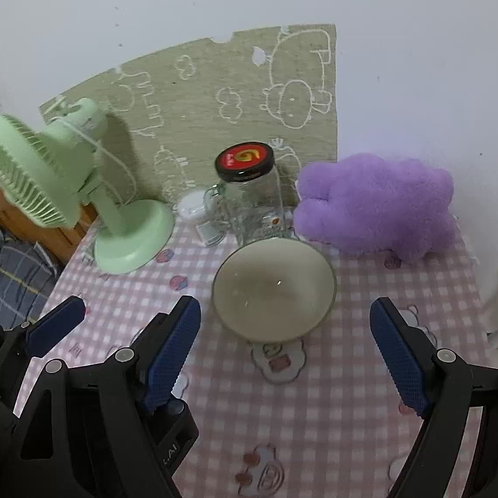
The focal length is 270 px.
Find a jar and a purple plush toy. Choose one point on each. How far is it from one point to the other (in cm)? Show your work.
Jar: at (244, 201), depth ≈ 31.4 cm
Purple plush toy: at (360, 204), depth ≈ 32.1 cm
Offset in the image plane ≈ 14.1 cm
Depth offset = 32.1 − 31.4 = 0.7 cm
Straight-line distance = √(offset in the image plane² + depth offset²) = √(14.1² + 0.7²) = 14.1 cm
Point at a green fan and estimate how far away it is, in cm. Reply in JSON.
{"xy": [65, 148], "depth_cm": 25.7}
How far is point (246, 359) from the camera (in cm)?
27.7
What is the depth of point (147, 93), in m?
0.332
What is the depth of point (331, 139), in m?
0.355
